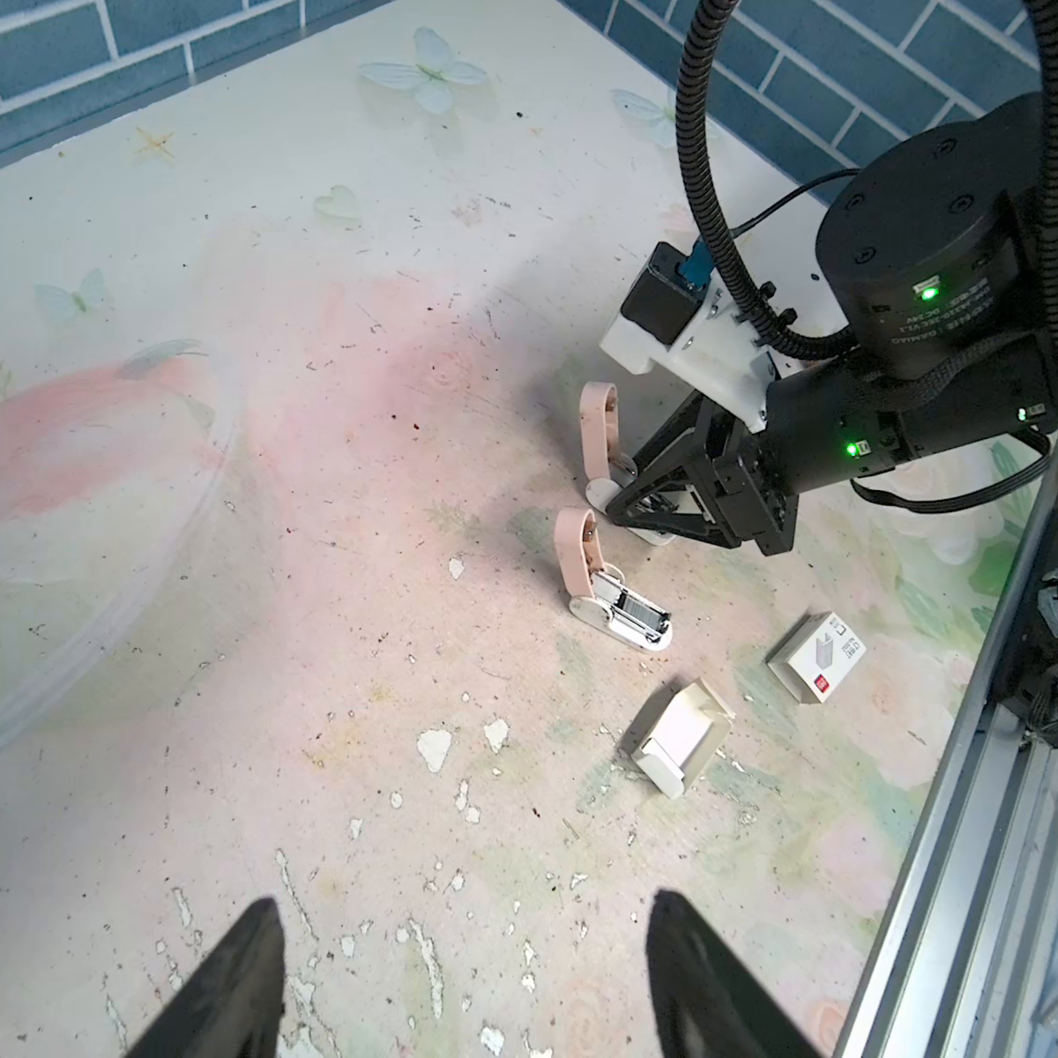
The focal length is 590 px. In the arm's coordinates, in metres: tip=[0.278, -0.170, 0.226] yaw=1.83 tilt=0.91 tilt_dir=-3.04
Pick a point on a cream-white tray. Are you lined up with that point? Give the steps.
Cream-white tray: pixel (678, 737)
Spot straight below the gripper: (371, 888)
Gap right in the image ≈ 0.172 m
Gap up in the image ≈ 0.070 m
Image right, in the arm's axes = (cos(yaw), sin(yaw)) = (cos(1.83), sin(1.83)) = (-0.256, 0.967)
Image up, in the arm's axes = (-sin(yaw), cos(yaw)) = (-0.967, -0.256)
Move = gap right × image right + gap up × image up = 0.172 × (-0.256, 0.967) + 0.070 × (-0.967, -0.256) = (-0.112, 0.148) m
Goal = tip + move = (0.278, -0.170) + (-0.112, 0.148) = (0.166, -0.022) m
Length of the move = √((-0.112)² + 0.148²) = 0.186 m
Lined up (within 0.02 m)? 0.186 ≥ 0.02, so no
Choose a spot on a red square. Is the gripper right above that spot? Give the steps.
Red square: pixel (817, 655)
Spot straight below the gripper: (371, 888)
Gap right in the image ≈ 0.267 m
Gap up in the image ≈ 0.117 m
Image right, in the arm's axes = (cos(yaw), sin(yaw)) = (cos(1.83), sin(1.83)) = (-0.256, 0.967)
Image up, in the arm's axes = (-sin(yaw), cos(yaw)) = (-0.967, -0.256)
Move = gap right × image right + gap up × image up = 0.267 × (-0.256, 0.967) + 0.117 × (-0.967, -0.256) = (-0.181, 0.228) m
Goal = tip + move = (0.278, -0.170) + (-0.181, 0.228) = (0.097, 0.058) m
Length of the move = √((-0.181)² + 0.228²) = 0.291 m
Lined up (within 0.02 m)? 0.291 ≥ 0.02, so no
